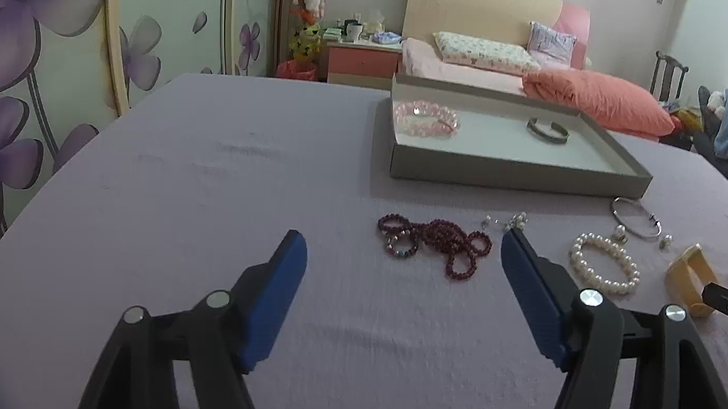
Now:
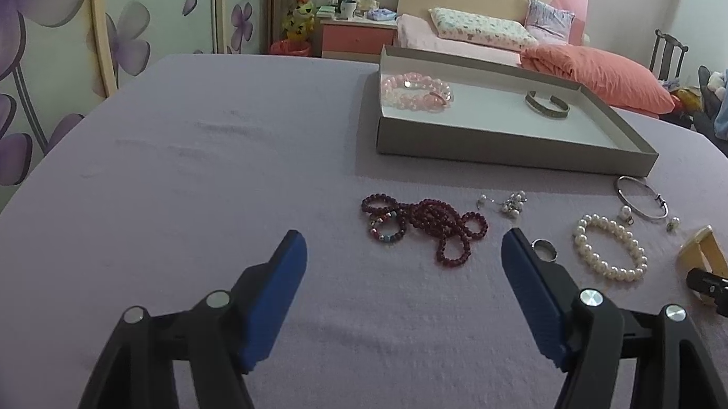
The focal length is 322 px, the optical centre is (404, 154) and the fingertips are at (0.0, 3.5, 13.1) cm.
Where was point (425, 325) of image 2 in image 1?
[436, 330]
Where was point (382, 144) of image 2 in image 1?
[395, 169]
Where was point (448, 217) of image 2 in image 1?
[456, 235]
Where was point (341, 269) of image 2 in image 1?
[360, 280]
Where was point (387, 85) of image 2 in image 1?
[397, 113]
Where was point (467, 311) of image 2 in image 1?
[473, 318]
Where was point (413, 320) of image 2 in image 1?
[425, 325]
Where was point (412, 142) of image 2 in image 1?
[423, 167]
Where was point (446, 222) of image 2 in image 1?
[455, 240]
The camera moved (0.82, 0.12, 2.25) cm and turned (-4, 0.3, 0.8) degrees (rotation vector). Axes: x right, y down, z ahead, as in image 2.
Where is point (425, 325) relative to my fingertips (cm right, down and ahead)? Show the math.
Match in image 1: (436, 330)
Lens distortion: too large to triangulate
Estimated depth ≈ 15.3 cm
Right of the camera ≈ 1.1 cm
Down from the camera ≈ 9.0 cm
Offset = (right, down, depth) − fingertips = (1.1, 9.0, 15.3) − (0.0, 3.5, 13.1) = (1.1, 5.5, 2.2) cm
Between the fingers? no
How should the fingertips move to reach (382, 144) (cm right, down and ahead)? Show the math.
Match in image 1: (395, 169)
Lens distortion: small
Corrected for the turn = (395, 169) rotated by (4, -0.3, -0.8) degrees = (393, 147)
Parallax in x = 393 − 382 = 11 px
Pixels from centre = 393 − 404 = -11 px
Depth = (focal length × move right − pixels from centre × move ahead) ÷ parallax = (322 × 0.82 − (-11) × 2.25) ÷ 11 = (264.04 − (-24.75)) ÷ 11 = 288.79 ÷ 11 = 26.3 cm
Right of the camera = (x − centre x) × depth ÷ focal length = (382 − 404) × 26.3 ÷ 322 = -1.8 cm
Down from the camera = (y − centre y) × depth ÷ focal length = (144 − 154) × 26.3 ÷ 322 = -0.8 cm
Offset = (right, down, depth) − fingertips = (-1.8, -0.8, 26.3) − (0.0, 3.5, 13.1) = (-1.8, -4.3, 13.2) cm
Between the fingers? no
